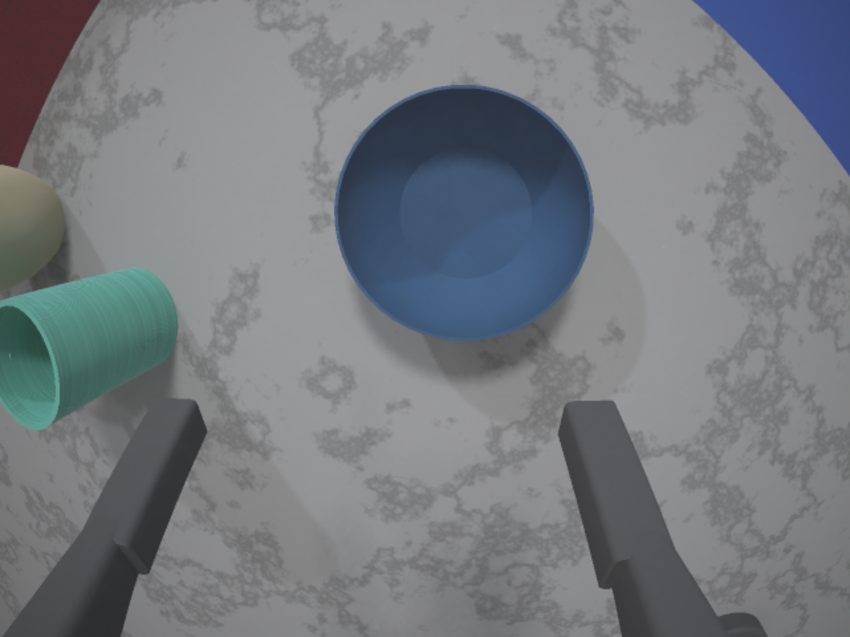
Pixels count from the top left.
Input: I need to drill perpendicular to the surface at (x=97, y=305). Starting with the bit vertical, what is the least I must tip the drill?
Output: 90 deg.
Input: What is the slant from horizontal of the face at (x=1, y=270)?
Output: 89 deg.
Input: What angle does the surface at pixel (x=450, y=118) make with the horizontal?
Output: 55 deg.
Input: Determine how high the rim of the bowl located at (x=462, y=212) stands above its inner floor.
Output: 3.8 cm.
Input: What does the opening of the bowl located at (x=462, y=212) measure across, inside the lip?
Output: 10.8 cm.
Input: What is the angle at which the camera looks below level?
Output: 76 deg.
